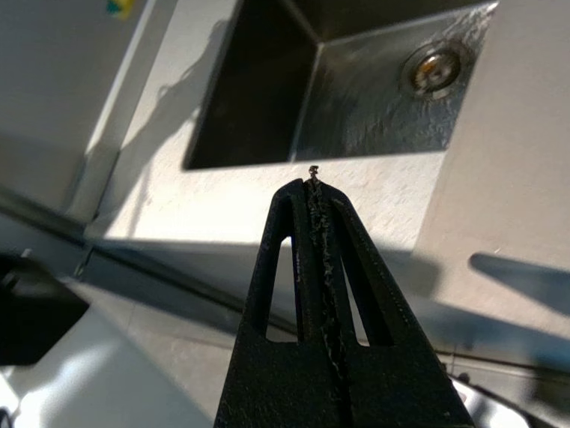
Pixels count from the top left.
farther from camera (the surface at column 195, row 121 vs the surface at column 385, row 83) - The surface at column 385, row 83
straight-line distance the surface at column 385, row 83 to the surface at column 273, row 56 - 20.5cm
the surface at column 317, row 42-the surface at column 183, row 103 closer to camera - The surface at column 183, row 103
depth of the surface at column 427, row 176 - 46.4cm
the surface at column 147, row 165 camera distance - 73.6cm
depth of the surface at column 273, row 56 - 87.3cm
